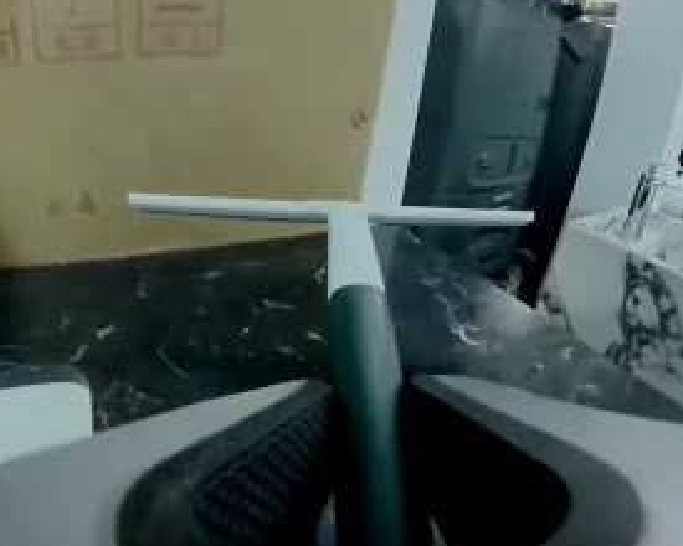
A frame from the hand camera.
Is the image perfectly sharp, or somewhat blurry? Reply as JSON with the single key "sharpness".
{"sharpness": "somewhat blurry"}

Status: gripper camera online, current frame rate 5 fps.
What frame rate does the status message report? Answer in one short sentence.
The reported frame rate is 5 fps.

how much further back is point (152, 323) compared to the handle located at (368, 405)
4.3 inches

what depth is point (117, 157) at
8.6 inches

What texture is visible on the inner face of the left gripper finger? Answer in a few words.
A raised, grid-like texture

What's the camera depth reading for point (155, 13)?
6.7 inches

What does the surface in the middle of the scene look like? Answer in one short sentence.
It is a dark surface with white, marble-like streaks.

